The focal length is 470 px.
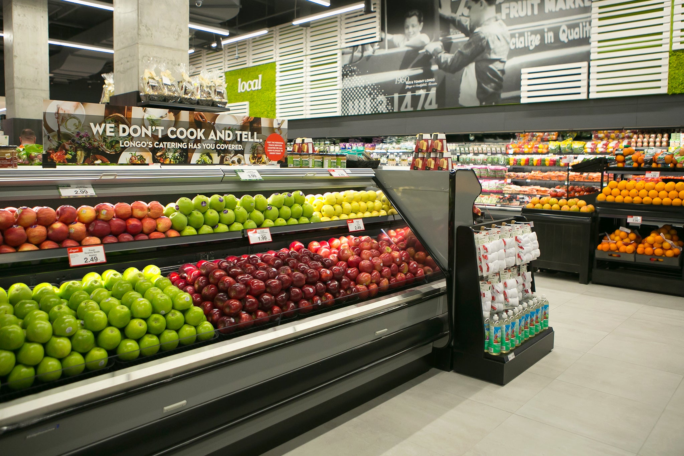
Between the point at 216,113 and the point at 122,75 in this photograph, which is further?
the point at 122,75

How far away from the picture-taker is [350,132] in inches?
412

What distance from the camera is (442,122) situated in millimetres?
8961

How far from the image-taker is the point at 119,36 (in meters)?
5.16

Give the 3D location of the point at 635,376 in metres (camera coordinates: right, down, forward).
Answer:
(2.11, 1.07, 3.39)

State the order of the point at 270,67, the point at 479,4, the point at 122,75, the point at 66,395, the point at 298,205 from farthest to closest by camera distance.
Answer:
the point at 270,67 → the point at 479,4 → the point at 122,75 → the point at 298,205 → the point at 66,395

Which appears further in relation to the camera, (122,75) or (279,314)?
(122,75)

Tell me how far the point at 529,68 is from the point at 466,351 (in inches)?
245

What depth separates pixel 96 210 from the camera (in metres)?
2.35

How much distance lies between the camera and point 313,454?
241cm

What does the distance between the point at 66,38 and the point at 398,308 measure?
53.5ft

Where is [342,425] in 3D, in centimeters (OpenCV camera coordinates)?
(0, 113, 270)

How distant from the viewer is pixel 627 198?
6.00 meters

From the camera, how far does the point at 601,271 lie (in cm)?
617

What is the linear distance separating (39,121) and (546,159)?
9.48 m

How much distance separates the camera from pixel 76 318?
1.96m

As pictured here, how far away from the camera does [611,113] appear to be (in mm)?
7180

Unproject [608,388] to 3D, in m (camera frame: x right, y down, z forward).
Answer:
(1.82, 1.09, 3.21)

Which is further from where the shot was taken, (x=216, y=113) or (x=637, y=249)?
(x=637, y=249)

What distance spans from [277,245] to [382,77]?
24.9ft

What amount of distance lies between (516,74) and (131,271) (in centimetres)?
764

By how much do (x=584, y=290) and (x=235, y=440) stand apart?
5.17 meters

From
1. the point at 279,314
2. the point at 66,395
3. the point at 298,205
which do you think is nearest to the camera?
the point at 66,395
